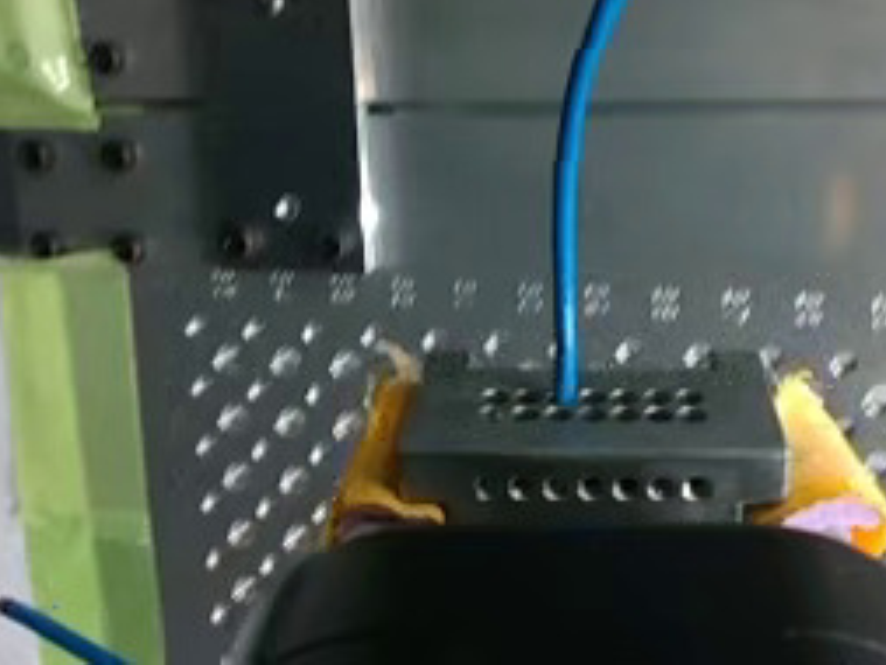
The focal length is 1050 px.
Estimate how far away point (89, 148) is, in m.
0.330
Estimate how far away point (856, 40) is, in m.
0.271
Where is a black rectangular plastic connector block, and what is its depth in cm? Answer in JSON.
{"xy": [660, 453], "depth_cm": 10.6}
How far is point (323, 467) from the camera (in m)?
0.334
